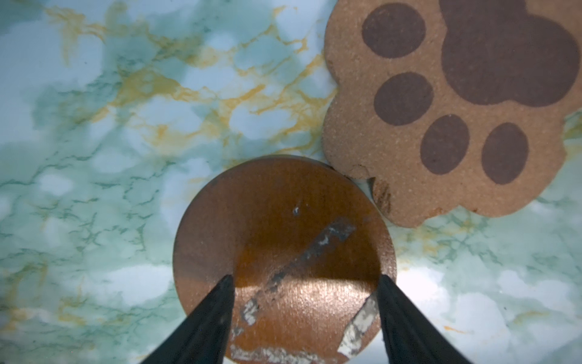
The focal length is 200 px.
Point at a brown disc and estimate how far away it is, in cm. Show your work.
Location: (283, 239)
Edge pixels: (173, 259), (395, 259)
Span in the image = 395 - 173 = 222 px
Real span: about 10.8 cm
Depth = focal length * real span / span in the image = 200 * 10.8 / 222 = 9.7 cm
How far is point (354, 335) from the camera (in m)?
0.103
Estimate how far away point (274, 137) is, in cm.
9.7
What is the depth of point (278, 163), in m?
0.091
